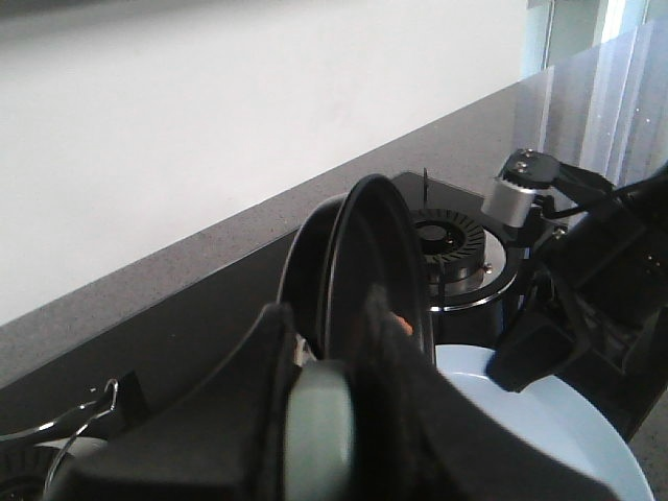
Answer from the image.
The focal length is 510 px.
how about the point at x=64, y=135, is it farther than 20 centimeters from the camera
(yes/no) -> yes
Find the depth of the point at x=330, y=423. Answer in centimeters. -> 9.2 centimeters
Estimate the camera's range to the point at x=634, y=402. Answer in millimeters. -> 395 millimeters
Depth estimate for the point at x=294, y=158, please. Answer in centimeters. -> 74.5 centimeters
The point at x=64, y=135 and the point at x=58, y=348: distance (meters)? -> 0.215 meters
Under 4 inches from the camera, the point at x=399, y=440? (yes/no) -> yes
